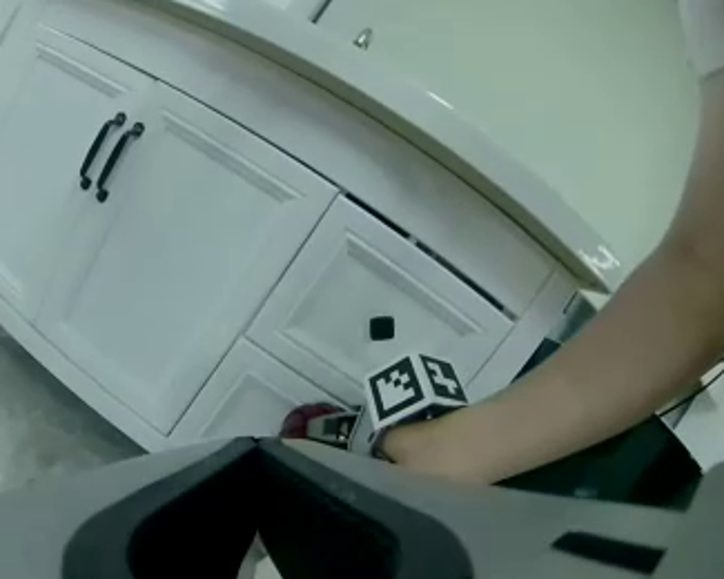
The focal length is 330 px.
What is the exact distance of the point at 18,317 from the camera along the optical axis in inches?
14.45

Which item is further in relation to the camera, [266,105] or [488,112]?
[488,112]

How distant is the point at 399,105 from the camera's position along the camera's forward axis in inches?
14.31

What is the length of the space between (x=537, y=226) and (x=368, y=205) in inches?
8.33

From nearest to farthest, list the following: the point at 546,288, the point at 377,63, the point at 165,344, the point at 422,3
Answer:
the point at 377,63 → the point at 165,344 → the point at 546,288 → the point at 422,3

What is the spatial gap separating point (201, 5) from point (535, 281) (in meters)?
0.56

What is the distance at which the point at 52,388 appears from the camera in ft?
1.63

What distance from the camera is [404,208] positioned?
0.42m

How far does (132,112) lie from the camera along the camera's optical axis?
1.141 feet

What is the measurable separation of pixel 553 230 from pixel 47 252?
2.309 feet

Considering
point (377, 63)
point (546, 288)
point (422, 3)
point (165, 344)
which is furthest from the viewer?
point (422, 3)

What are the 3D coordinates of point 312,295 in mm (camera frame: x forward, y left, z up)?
(427, 61, -7)

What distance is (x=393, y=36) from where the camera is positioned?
98.7 cm

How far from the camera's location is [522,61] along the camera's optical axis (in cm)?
105.6

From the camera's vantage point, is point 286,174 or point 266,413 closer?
point 286,174

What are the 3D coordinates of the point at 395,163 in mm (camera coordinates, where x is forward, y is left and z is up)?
(411, -45, 152)

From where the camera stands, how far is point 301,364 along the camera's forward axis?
443 mm

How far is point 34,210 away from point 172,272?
26.6 centimetres

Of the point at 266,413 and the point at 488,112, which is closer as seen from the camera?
the point at 266,413

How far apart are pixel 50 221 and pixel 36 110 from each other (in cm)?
18.8

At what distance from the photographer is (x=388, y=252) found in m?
0.43

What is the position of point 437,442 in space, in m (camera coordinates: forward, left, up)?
(0.300, -0.072, -0.134)

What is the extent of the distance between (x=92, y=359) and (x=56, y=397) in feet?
0.84
